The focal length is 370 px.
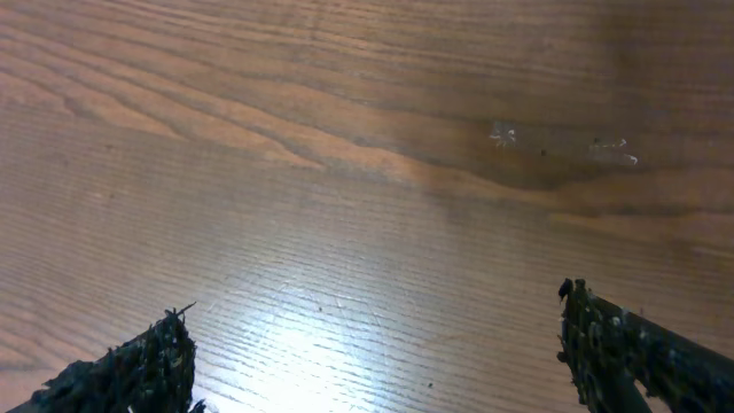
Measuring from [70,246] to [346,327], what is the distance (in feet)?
0.690

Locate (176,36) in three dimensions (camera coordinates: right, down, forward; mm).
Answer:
(-134, -121, 264)

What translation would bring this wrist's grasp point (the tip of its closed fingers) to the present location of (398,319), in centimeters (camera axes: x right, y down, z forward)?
(2.2, 3.6, 13.4)

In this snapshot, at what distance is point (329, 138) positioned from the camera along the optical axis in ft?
0.795

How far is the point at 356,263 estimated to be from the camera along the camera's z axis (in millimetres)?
235

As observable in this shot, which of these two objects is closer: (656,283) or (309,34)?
(656,283)

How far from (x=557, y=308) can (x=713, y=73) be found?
160 millimetres

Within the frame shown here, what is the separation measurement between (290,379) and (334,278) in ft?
0.232

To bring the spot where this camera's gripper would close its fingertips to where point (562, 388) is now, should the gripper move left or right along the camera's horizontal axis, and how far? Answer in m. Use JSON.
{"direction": "right", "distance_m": 0.046}

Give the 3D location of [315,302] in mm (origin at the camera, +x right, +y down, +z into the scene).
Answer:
(-30, 62, 237)

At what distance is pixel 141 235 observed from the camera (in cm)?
25.9

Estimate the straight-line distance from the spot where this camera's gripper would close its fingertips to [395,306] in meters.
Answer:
0.139

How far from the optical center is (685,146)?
21.0 centimetres

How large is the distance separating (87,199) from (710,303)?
1.313 ft

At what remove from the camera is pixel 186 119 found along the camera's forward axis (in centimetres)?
25.9

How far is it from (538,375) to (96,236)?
0.306 m

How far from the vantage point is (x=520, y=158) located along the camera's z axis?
0.733ft

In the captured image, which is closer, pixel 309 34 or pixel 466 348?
pixel 466 348

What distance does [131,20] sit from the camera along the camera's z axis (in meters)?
0.271

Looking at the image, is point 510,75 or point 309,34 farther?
point 309,34

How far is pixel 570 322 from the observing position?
0.088m

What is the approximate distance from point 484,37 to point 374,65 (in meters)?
0.071

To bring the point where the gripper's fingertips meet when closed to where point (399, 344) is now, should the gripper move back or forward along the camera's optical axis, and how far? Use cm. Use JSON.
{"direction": "forward", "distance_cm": 13.3}

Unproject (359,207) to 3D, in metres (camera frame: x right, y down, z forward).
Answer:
(-0.003, 0.001, 0.237)

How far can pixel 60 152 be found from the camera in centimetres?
27.3
